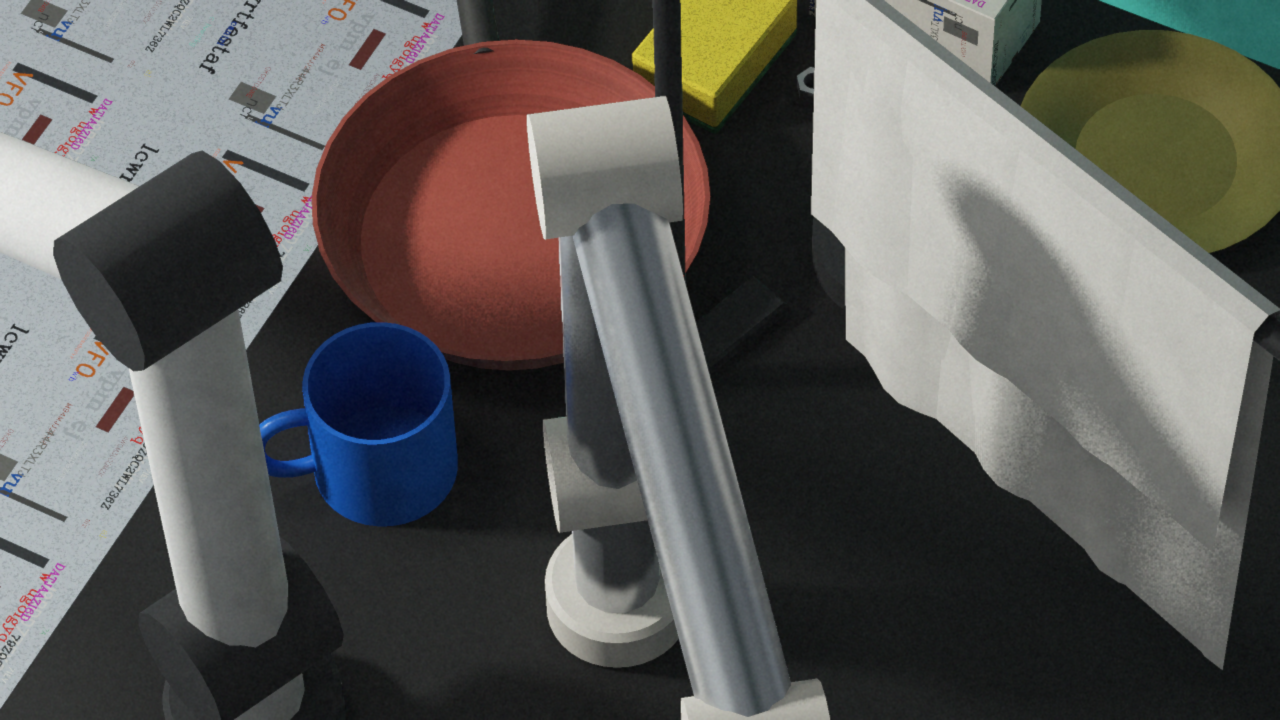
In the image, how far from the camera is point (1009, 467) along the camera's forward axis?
2518 millimetres

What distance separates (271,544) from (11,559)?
1.028 metres

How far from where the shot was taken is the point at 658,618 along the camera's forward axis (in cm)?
262.2

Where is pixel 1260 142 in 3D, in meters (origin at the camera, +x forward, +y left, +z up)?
(2.835, -0.380, 0.133)

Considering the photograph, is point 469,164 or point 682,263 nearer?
point 682,263

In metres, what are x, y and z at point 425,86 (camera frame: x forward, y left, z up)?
(2.845, 0.132, 0.168)

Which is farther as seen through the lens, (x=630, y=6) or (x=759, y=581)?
(x=630, y=6)

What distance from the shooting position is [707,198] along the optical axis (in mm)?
2776

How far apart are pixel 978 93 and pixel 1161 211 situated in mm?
573

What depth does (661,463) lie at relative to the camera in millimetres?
2258

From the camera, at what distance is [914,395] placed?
8.389ft

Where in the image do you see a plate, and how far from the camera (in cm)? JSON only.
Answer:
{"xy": [1172, 127], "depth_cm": 285.1}

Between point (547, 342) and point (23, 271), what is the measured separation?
93.2 centimetres

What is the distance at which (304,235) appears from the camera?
3.611 m

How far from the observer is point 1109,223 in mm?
2227

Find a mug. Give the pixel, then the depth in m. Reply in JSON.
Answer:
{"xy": [375, 425], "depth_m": 2.737}

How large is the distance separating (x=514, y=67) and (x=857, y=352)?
286 millimetres

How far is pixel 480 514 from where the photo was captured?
8.875ft

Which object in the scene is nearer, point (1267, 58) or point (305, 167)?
point (1267, 58)
